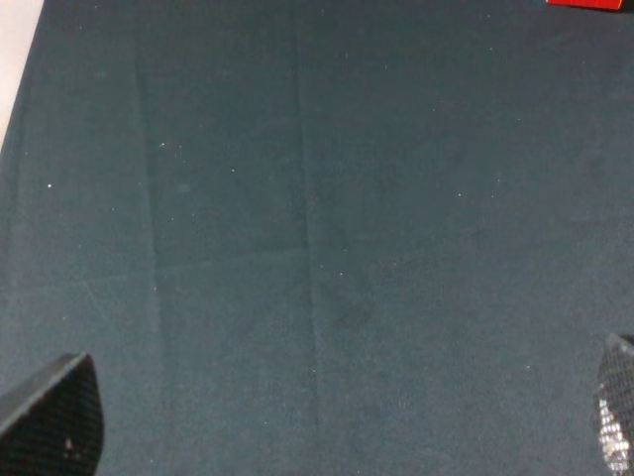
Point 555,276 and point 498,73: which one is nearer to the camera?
Point 555,276.
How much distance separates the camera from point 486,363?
Approximately 0.342 m.
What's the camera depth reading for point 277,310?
Approximately 0.365 m.
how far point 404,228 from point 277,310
Approximately 0.097 m.
